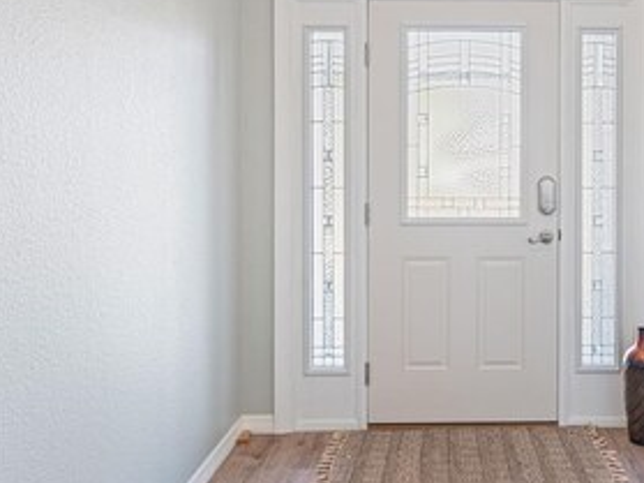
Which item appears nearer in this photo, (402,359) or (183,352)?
(183,352)

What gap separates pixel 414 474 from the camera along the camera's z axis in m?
3.28

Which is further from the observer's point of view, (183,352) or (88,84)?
(183,352)

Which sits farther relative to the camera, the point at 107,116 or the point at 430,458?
the point at 430,458

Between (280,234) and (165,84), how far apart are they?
3.92 feet

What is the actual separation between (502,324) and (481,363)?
0.69 feet

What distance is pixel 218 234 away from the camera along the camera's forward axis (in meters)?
3.48

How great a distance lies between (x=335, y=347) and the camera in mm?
3891

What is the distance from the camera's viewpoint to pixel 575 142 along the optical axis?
3.59m

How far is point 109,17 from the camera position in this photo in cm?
234

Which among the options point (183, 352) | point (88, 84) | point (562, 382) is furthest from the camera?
point (562, 382)

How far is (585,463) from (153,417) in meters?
1.73

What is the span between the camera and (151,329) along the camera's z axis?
2751mm

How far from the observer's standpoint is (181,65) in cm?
296

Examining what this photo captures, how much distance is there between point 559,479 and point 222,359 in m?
1.51

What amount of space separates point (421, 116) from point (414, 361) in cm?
117

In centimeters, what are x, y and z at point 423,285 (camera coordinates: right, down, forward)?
(49, 21, 378)

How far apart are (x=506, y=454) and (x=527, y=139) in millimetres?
1412

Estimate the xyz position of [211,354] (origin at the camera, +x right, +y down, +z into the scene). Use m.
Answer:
(-0.43, 0.45, 3.46)

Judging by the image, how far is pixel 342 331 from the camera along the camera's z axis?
12.7 ft

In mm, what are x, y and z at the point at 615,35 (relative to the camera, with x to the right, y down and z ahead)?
(1384, -971, 3506)

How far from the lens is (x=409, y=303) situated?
150 inches

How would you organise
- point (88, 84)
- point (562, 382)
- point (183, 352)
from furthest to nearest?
1. point (562, 382)
2. point (183, 352)
3. point (88, 84)
